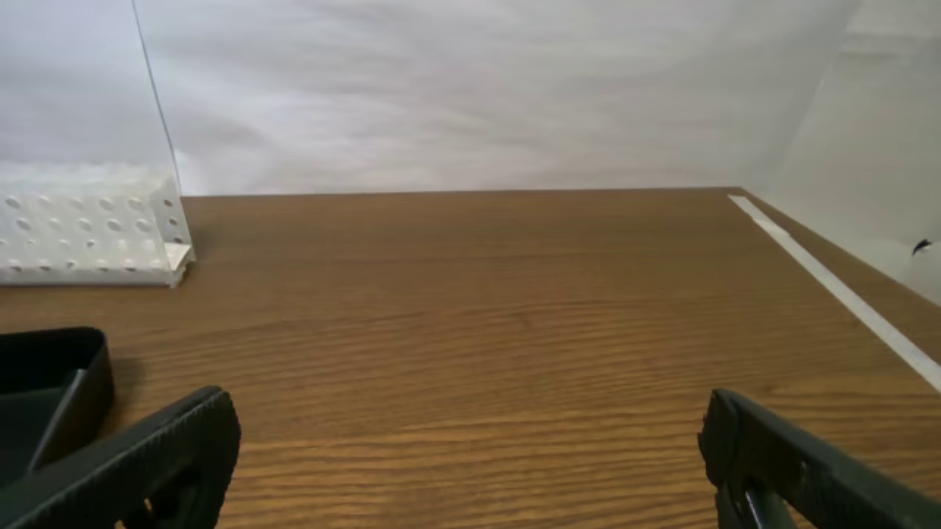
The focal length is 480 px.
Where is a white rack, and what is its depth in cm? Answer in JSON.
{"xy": [93, 221], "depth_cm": 39.1}
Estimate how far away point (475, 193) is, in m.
0.65
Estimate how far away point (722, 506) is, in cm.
8.6
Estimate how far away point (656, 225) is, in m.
0.60
